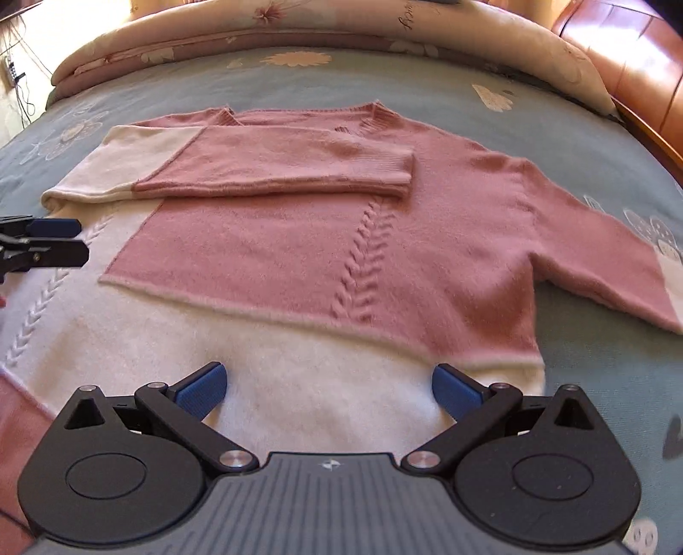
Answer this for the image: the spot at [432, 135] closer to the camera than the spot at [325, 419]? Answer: no
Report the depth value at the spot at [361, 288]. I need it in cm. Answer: about 16.8 cm
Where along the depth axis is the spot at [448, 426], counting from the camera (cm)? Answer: about 12.5 cm
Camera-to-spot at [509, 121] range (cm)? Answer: about 34.2 cm
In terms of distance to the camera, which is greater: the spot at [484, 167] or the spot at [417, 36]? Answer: the spot at [417, 36]
